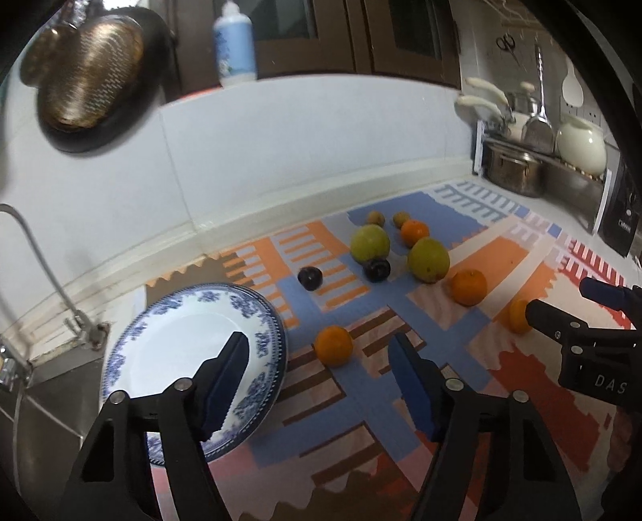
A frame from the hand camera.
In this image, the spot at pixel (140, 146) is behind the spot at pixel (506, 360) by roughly 7.7 centimeters.
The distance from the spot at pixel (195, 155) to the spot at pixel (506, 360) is 44.0 centimeters.
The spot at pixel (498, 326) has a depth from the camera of 19.5 centimeters.
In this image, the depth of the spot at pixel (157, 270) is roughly 33.2 centimeters.
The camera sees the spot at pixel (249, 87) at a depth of 26.9 centimeters.
